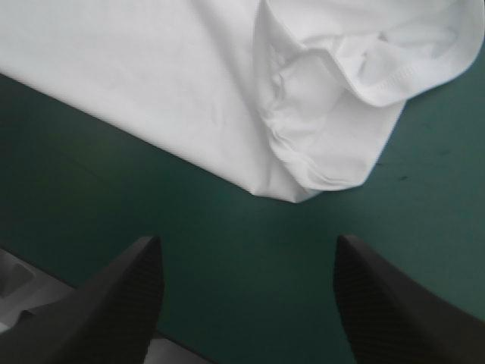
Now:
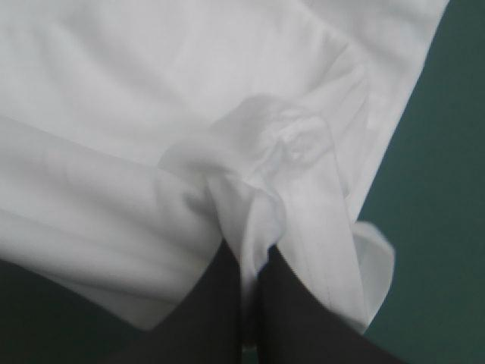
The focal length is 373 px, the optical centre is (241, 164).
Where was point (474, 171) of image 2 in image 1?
out of view
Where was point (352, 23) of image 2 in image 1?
out of view
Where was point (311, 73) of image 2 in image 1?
out of view
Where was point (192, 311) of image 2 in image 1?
on the gripper
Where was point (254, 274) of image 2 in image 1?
moved
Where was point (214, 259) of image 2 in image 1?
on the gripper
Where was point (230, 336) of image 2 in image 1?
on the gripper
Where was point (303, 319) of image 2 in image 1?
on the gripper
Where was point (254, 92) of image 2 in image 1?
out of view
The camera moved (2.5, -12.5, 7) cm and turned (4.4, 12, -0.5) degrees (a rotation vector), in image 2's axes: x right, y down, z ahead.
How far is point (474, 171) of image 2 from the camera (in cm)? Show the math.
Same point in image 1: out of view, so can't triangulate
Estimated depth ≈ 23.5 cm
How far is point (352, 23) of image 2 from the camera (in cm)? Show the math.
Same point in image 1: out of view, so can't triangulate
Estimated depth ≈ 23.2 cm
